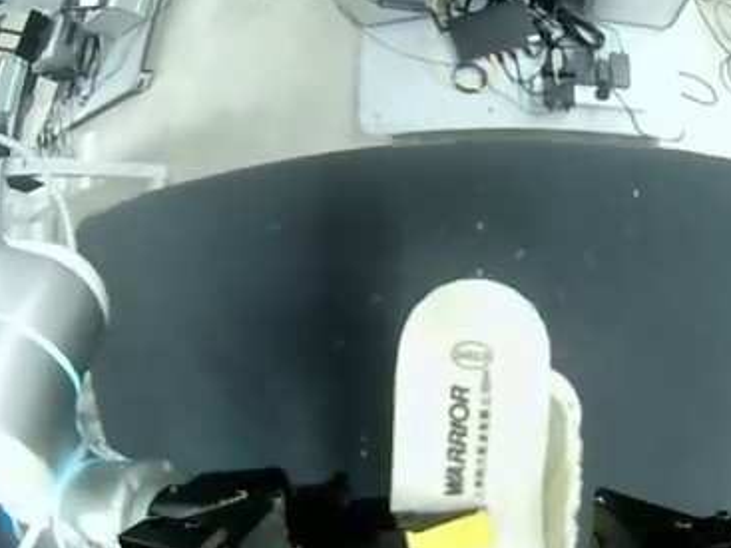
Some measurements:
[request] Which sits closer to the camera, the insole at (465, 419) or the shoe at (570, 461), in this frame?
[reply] insole
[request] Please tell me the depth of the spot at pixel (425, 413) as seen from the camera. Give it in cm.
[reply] 17.2
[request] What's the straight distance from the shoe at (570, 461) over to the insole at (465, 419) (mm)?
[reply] 139
